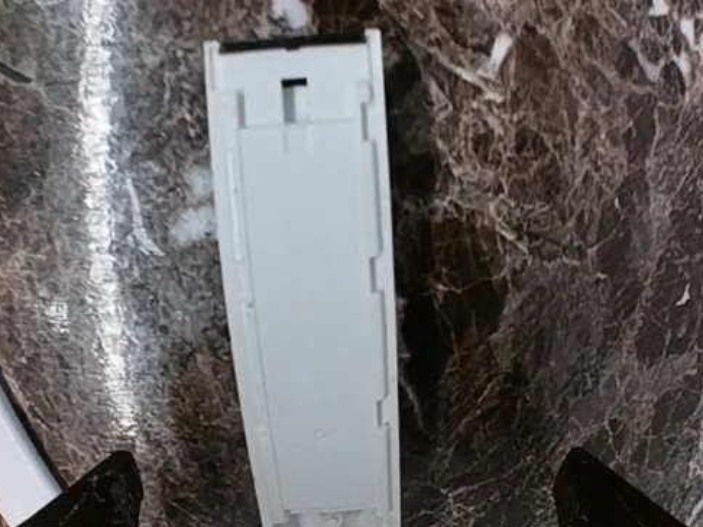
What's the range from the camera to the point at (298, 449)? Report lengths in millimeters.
~88 mm
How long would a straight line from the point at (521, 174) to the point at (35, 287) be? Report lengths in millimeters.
~115 mm
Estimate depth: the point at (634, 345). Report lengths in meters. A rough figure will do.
~0.11 m
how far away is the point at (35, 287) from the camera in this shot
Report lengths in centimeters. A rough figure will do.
~10 cm
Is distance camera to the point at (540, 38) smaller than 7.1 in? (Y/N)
Y
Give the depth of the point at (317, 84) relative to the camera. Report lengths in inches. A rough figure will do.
~3 in
